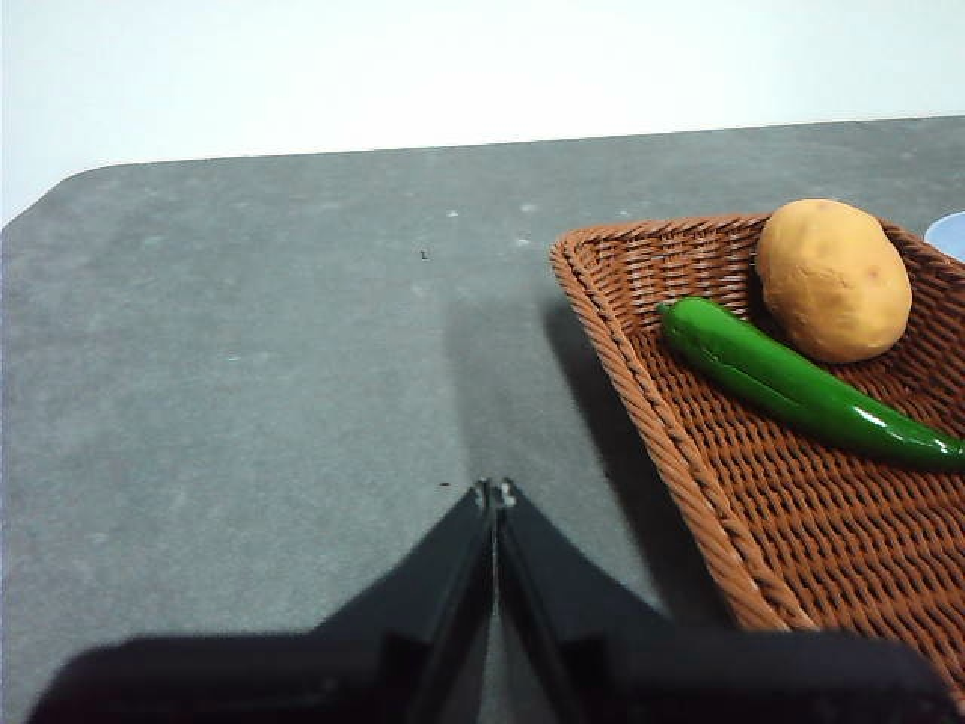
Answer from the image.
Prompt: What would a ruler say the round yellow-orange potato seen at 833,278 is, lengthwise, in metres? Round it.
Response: 0.09 metres

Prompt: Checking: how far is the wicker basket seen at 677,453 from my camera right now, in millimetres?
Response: 223 millimetres

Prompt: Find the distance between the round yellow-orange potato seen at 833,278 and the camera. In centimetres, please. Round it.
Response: 33 centimetres

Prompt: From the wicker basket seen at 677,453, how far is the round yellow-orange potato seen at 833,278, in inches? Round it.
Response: 7 inches

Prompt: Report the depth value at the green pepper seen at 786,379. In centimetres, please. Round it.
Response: 31 centimetres

